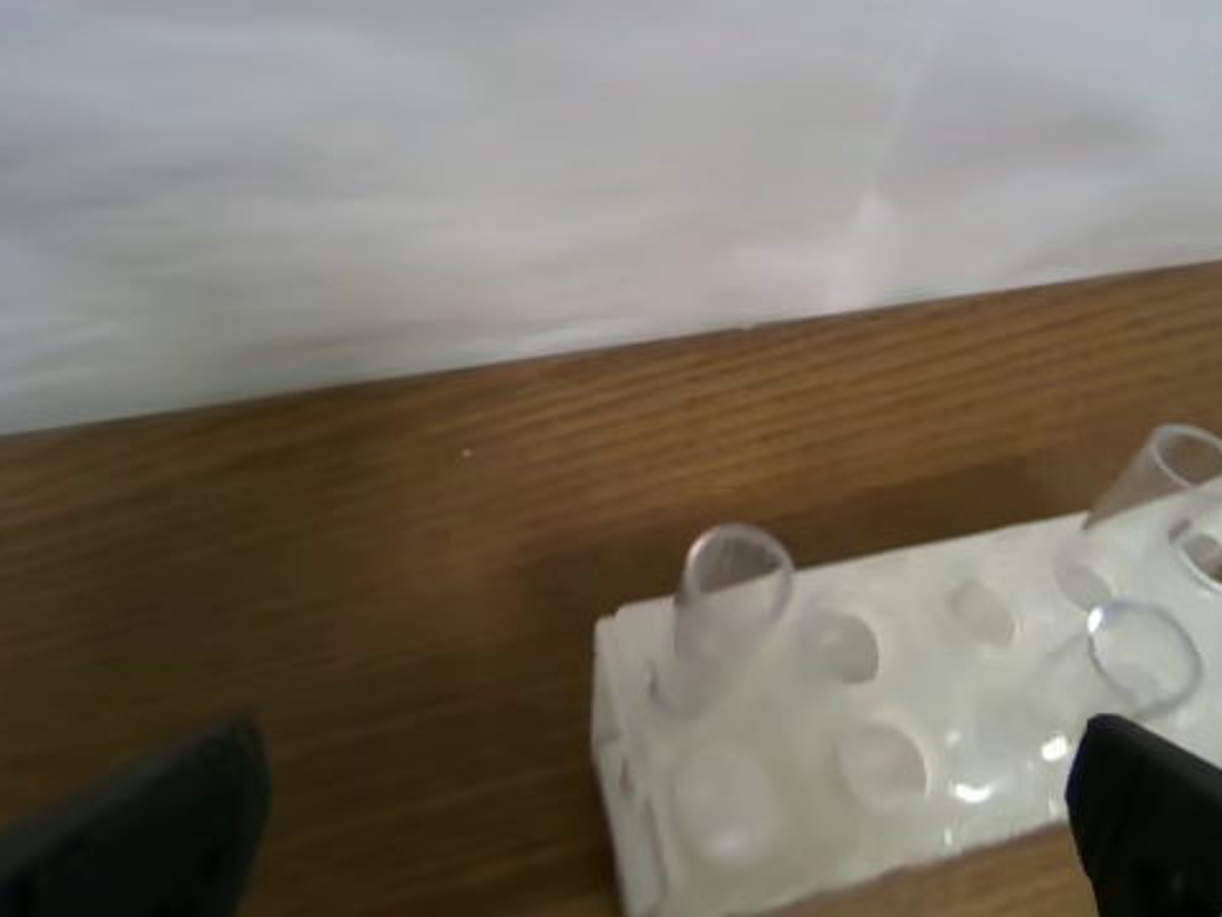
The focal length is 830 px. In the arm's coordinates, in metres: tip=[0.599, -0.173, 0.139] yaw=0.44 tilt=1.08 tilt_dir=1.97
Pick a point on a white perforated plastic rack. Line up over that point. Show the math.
White perforated plastic rack: at (983, 689)
Where the gripper would land: (641, 847)
Offset right in the image ≈ 0.064 m
Offset up in the image ≈ 0.031 m
Image right, in the arm's axes = (cos(yaw), sin(yaw)) = (cos(0.44), sin(0.44)) = (0.905, 0.426)
Image up, in the arm's axes = (-sin(yaw), cos(yaw)) = (-0.426, 0.905)
Move = offset right * image right + offset up * image up = 0.064 * (0.905, 0.426) + 0.031 * (-0.426, 0.905) = (0.045, 0.055) m
New position = tip + move = (0.599, -0.173) + (0.045, 0.055) = (0.644, -0.118) m
Distance to move = sqrt(0.045^2 + 0.055^2) = 0.071 m
Already lined up (within 0.02 m)? 0.071 >= 0.02, so no
